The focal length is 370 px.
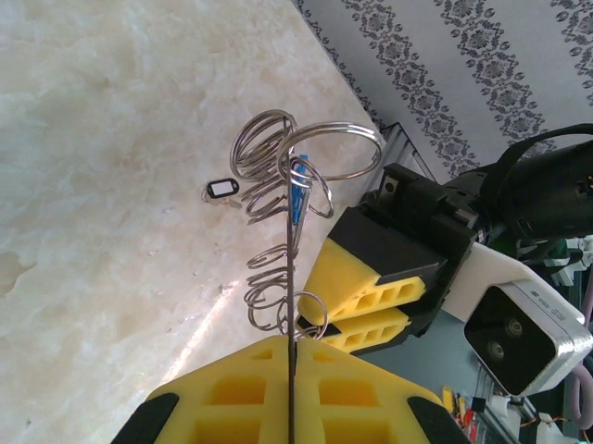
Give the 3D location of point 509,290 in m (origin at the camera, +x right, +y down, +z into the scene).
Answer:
(0.109, 0.033, 0.179)

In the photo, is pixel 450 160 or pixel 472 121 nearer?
pixel 472 121

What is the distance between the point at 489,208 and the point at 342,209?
0.369 m

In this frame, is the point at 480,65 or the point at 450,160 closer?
the point at 480,65

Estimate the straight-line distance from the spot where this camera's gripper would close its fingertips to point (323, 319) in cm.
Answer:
7.9

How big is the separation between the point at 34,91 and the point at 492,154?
75.9cm

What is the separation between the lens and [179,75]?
457mm

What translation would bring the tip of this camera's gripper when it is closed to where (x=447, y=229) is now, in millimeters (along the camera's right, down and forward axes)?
(81, -32, 94)

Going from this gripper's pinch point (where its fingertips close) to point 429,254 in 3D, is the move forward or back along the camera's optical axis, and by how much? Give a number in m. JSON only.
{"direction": "forward", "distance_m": 0.091}

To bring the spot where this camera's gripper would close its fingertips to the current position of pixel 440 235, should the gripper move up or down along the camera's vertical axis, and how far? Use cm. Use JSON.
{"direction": "up", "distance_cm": 2.9}

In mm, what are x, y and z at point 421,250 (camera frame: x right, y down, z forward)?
(67, 13, 186)

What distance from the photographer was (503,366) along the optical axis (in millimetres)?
181

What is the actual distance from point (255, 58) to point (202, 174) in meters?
0.217

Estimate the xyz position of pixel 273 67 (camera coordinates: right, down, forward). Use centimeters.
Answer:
(-2.6, -24.7, 56.8)

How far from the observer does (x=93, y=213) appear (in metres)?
0.364

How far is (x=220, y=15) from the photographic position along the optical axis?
0.519 metres

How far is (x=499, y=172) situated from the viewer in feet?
0.806

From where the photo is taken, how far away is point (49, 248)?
0.335 meters

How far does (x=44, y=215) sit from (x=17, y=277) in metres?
0.059

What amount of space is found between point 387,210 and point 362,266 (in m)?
0.063

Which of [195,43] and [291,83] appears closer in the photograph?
[195,43]

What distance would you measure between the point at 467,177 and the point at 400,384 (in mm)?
252

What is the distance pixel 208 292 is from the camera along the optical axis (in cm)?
42.8

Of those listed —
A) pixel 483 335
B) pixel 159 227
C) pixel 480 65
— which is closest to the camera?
pixel 483 335

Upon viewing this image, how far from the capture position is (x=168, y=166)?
425 millimetres

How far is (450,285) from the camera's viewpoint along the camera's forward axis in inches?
7.89

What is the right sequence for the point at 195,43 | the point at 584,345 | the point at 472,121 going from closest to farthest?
the point at 584,345
the point at 195,43
the point at 472,121
